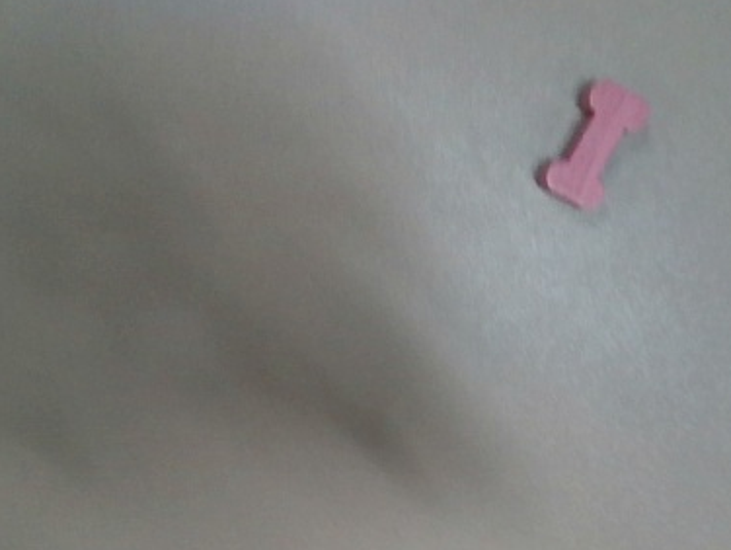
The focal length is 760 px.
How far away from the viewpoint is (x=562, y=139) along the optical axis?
0.21m

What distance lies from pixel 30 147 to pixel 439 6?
0.12 metres

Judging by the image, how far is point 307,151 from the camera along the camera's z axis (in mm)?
209

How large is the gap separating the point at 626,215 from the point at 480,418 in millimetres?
71

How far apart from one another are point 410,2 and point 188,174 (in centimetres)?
7.4

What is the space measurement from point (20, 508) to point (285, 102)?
5.55 inches

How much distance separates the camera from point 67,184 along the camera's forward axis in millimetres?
210

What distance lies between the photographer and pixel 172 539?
0.22m

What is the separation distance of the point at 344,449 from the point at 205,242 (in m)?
0.07

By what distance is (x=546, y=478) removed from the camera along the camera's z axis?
0.719 ft

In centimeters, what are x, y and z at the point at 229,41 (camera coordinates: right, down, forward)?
(-3.5, -6.0, 20.5)

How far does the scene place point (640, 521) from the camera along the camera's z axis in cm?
22.0

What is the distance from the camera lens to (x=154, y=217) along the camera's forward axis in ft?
0.69

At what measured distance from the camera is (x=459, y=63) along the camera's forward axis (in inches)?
8.14

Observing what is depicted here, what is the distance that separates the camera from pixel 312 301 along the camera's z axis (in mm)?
213

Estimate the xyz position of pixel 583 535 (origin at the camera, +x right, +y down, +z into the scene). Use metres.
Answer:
(0.067, 0.079, 0.221)

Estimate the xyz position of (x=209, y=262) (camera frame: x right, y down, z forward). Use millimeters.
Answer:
(-43, -3, 212)
